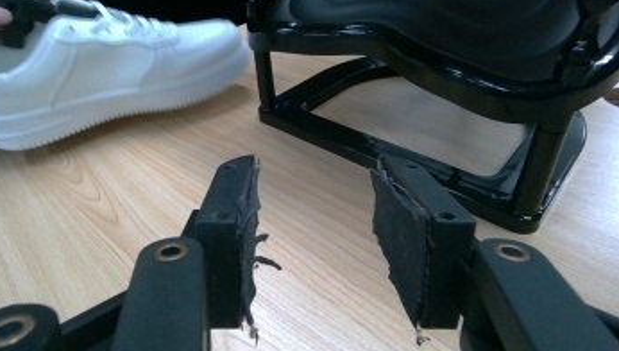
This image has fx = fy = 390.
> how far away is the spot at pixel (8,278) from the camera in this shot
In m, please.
0.265 m
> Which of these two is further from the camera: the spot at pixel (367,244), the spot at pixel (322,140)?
the spot at pixel (322,140)
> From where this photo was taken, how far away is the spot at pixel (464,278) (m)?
0.075 m
